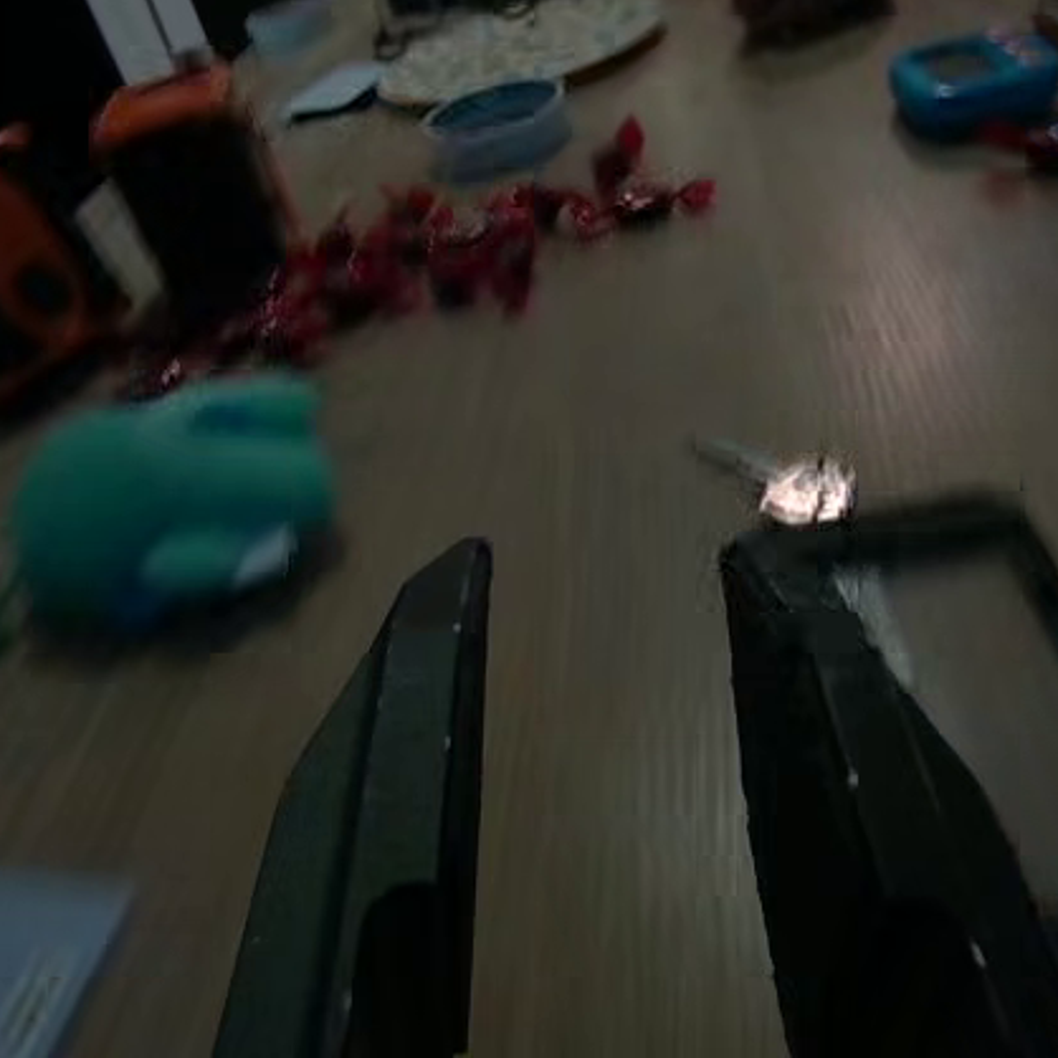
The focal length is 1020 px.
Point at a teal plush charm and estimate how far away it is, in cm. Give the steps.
Location: (170, 502)
Edge pixels: (16, 546), (327, 464)
Size in pixels = √((327 - 16)² + (546 - 464)²) = 322 px
True size ≈ 8.9 cm
Distance from the camera = focal length · true size / size in pixels = 1020 · 8.9 / 322 = 28.2 cm
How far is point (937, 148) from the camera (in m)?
0.41
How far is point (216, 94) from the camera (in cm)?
42.8
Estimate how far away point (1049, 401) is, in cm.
27.0
